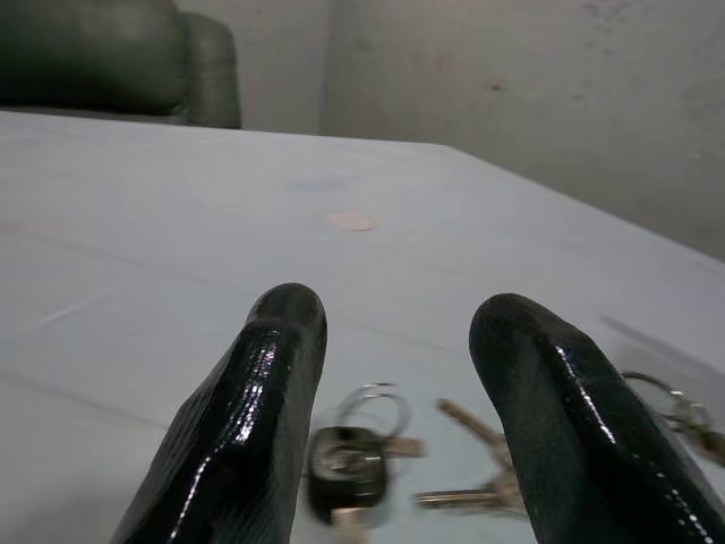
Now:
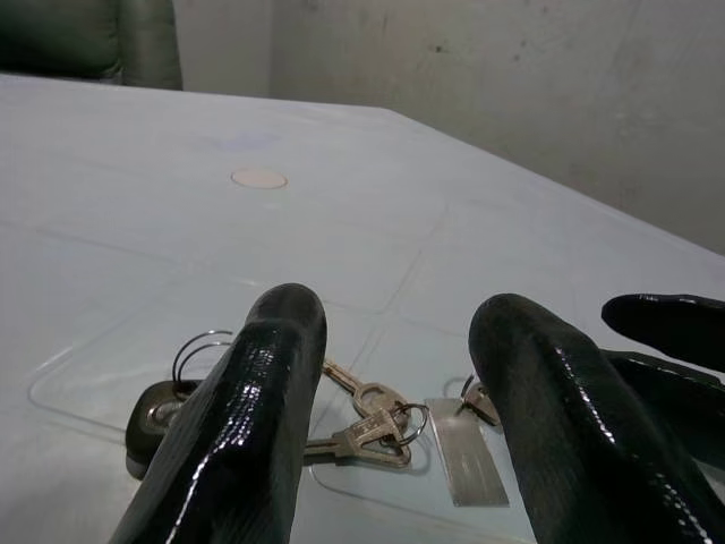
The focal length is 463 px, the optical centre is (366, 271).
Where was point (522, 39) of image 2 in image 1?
[584, 78]
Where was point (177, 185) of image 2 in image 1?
[272, 224]
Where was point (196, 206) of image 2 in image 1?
[295, 246]
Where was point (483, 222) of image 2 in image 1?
[569, 265]
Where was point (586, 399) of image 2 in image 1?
on the gripper
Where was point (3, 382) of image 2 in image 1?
hidden
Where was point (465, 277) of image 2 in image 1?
hidden
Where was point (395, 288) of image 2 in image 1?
hidden
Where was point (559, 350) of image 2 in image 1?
on the gripper
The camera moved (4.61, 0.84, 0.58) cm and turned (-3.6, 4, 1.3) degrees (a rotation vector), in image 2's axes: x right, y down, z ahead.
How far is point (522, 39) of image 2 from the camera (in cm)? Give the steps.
Match in image 1: (584, 78)
Lens distortion: small
Corrected for the turn = (584, 78) rotated by (3.6, -4, -1.3) degrees = (547, 45)
Disparity in x = 547 - 522 = 25 px
Pixels from centre = 547 - 366 = 181 px
Depth = (focal length * move right - pixels from centre * move ahead) / disparity = (463 * 4.61 - 181 * 0.58) / 25 = (2134.43 - 104.98) / 25 = 2029.45 / 25 = 81.2 cm
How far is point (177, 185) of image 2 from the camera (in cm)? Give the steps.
Match in image 1: (272, 224)
Lens distortion: small
Corrected for the turn = (272, 224) rotated by (3.6, -4, -1.3) degrees = (235, 196)
Disparity in x = 235 - 177 = 58 px
Pixels from centre = 235 - 366 = -131 px
Depth = (focal length * move right - pixels from centre * move ahead) / disparity = (463 * 4.61 - (-131) * 0.58) / 58 = (2134.43 - (-75.98)) / 58 = 2210.41 / 58 = 38.1 cm
